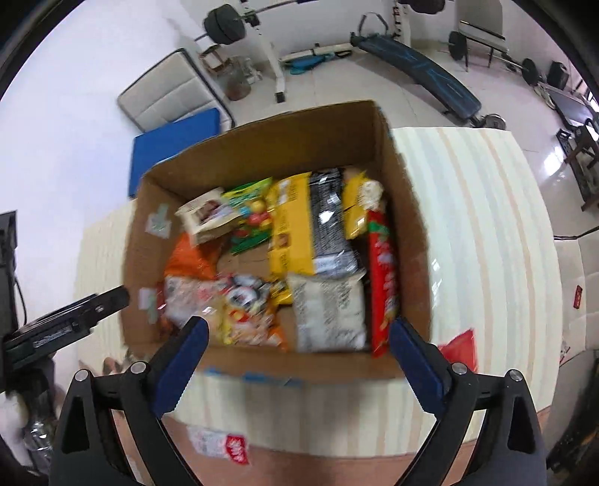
**Work out how far the surface at (286, 316) is from the camera's viewpoint. I need it in mm.**
264 millimetres.

**Work out how far the surface at (364, 210) is from the camera's viewpoint. I need it in mm.**
210 millimetres.

**Work out how far the surface at (318, 206) is from the camera's viewpoint. I need it in mm.**
249 millimetres.

**Work out how far the surface at (204, 381) is from the camera's viewpoint. I need it in mm.**
311 millimetres.

**Work out how far the surface at (268, 411) is from the camera's viewpoint. I need it in mm.**
273 millimetres.

**Work out how far the surface at (393, 216) is from the camera's viewpoint. I need it in mm.**
226 millimetres.

**The surface at (231, 191) — depth in mm?**
309 millimetres.

